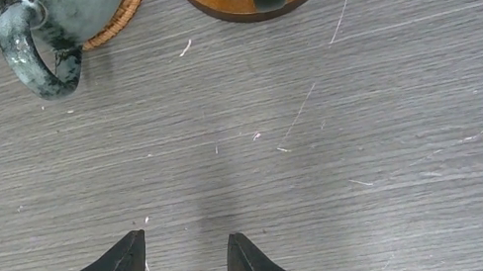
Q: State the lateral offset of the orange-brown coaster @ (226, 1) with respect to the gripper tips.
A: 0.023m right.
Q: Forward distance along the tool axis, fingertips to the orange-brown coaster @ (226, 1)?
A: 0.152m.
